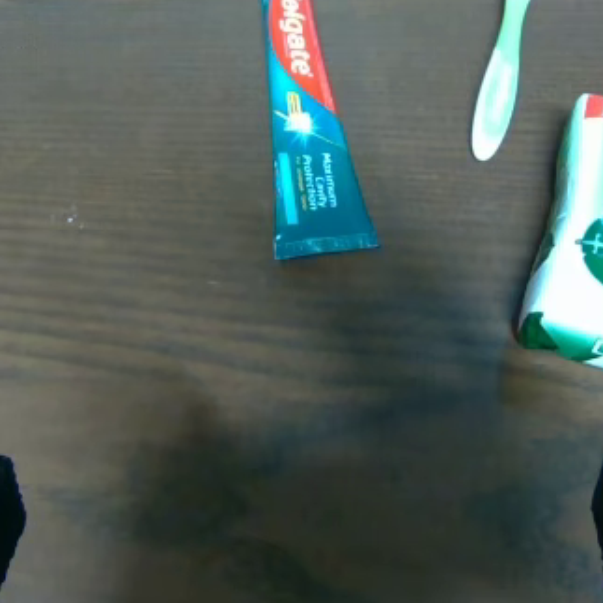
For alignment with the toothpaste tube at (x=322, y=221), what lateral step should the arm take in millimetres? Use a full sentence.
Answer:
I need to move sideways to line up with the toothpaste tube at (x=322, y=221), and the move is 11 millimeters to the right.
Gripper-to-toothbrush alignment offset, please. Give it in millimetres. Use a full sentence.
Answer:
To point right at the toothbrush, I need to shift 77 millimeters to the right and 32 millimeters up.
What is the forward (approach-axis) distance from the jaw tips to the toothpaste tube at (x=322, y=221) in millimetres? Use a full sentence.
Answer:
Depth-wise, along the approach, the toothpaste tube at (x=322, y=221) lies in front of the fingers by 118 millimeters.
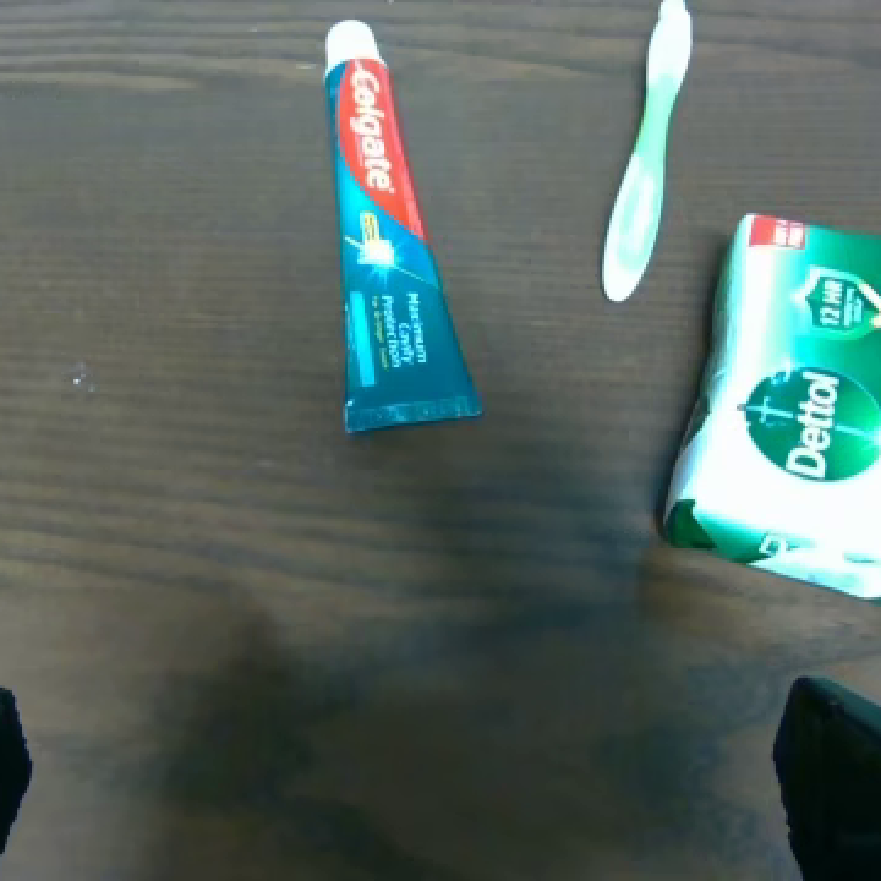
For alignment with the toothpaste tube at (x=409, y=382), what lateral step should the arm take in millimetres? Use a full sentence.
Answer:
I need to move sideways to line up with the toothpaste tube at (x=409, y=382), and the move is 8 millimeters to the right.
Gripper-to-toothbrush alignment offset, please. Give it in millimetres. Use a full sentence.
Answer:
To point right at the toothbrush, I need to shift 74 millimeters to the right and 33 millimeters up.
What is the forward (approach-axis) distance from the jaw tips to the toothpaste tube at (x=409, y=382) in millimetres? Use a full sentence.
Answer:
Depth-wise, along the approach, the toothpaste tube at (x=409, y=382) lies in front of the fingers by 118 millimeters.
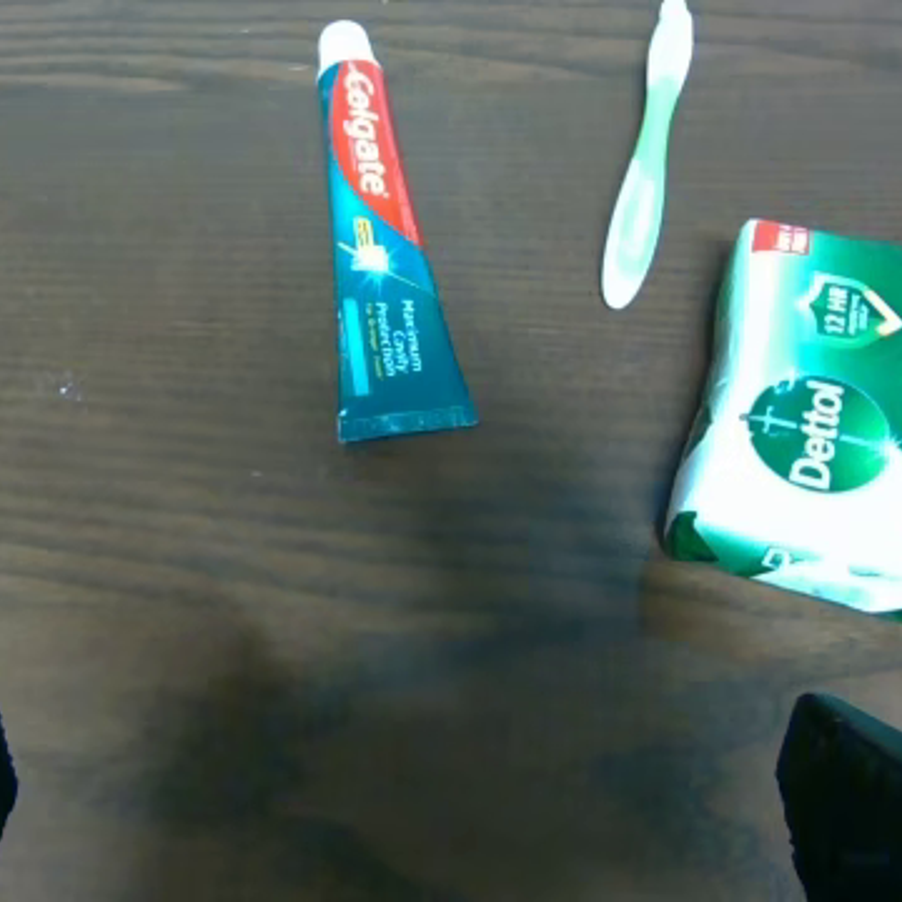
For alignment with the toothbrush, what lateral step should the arm take in millimetres? Use a full sentence.
Answer:
I need to move sideways to line up with the toothbrush, and the move is 74 millimeters to the right.
What is the forward (approach-axis) distance from the jaw tips to the toothbrush in millimetres? Use a full sentence.
Answer:
Depth-wise, along the approach, the toothbrush lies in front of the fingers by 164 millimeters.
